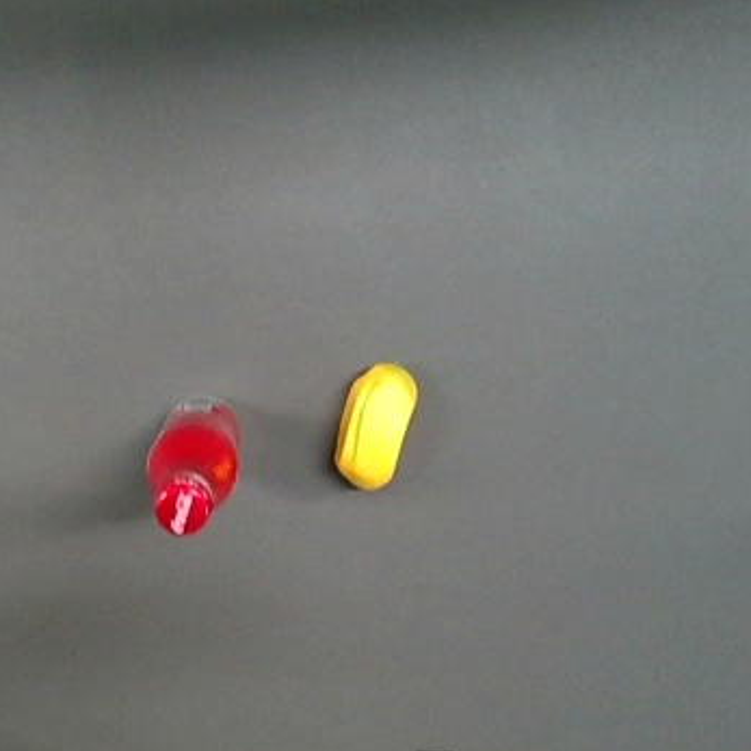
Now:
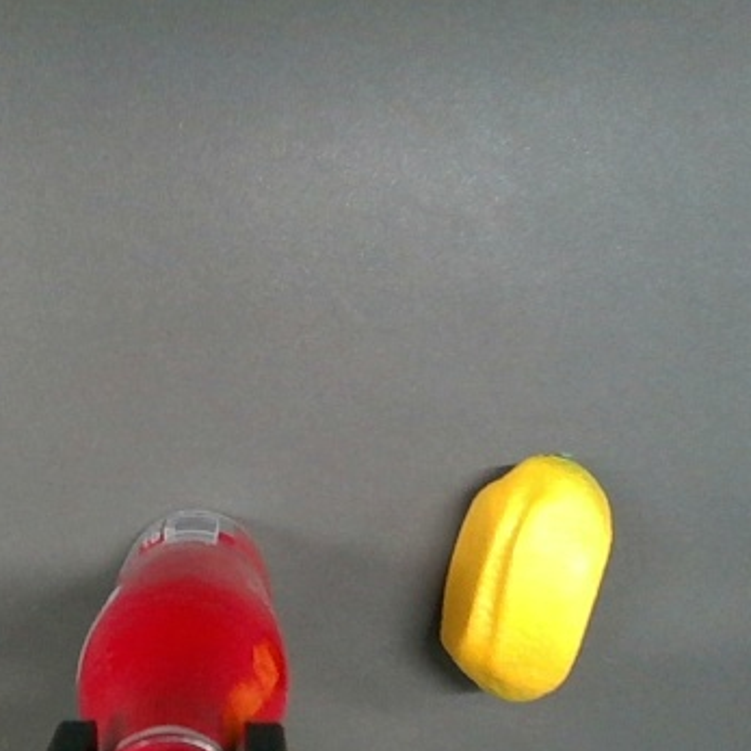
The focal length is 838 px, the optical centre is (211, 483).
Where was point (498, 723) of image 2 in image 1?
[368, 507]
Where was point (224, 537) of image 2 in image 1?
[214, 408]
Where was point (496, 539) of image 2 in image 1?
[356, 407]
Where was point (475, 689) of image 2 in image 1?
[351, 487]
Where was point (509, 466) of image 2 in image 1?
[368, 369]
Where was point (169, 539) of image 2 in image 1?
[186, 409]
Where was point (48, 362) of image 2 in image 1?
[124, 316]
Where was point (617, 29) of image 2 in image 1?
[428, 131]
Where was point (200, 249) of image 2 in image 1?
[204, 254]
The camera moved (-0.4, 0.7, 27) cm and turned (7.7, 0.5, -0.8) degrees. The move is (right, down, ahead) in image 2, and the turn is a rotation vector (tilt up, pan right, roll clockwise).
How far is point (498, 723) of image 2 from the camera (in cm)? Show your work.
Same point in image 1: (368, 507)
Lens distortion: small
With the camera's turn undone = (368, 507) rotated by (-7.7, -0.5, 0.8) degrees = (361, 623)
Parallax in x = 361 − 498 = -137 px
Pixels from centre = 361 − 211 = 150 px
Depth = (focal length × move right − pixels from centre × move ahead) / parallax = (838 × (-0.4) − 150 × 27) / (-137) = (-335.2 − 4050) / (-137) = -4385.2 / (-137) = 32.0 cm
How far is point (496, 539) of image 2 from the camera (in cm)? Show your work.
Same point in image 1: (356, 407)
Lens distortion: small
With the camera's turn undone = (356, 407) rotated by (-7.7, -0.5, 0.8) degrees = (348, 522)
Parallax in x = 348 − 496 = -148 px
Pixels from centre = 348 − 211 = 137 px
Depth = (focal length × move right − pixels from centre × move ahead) / parallax = (838 × (-0.4) − 137 × 27) / (-148) = (-335.2 − 3699) / (-148) = -4034.2 / (-148) = 27.3 cm
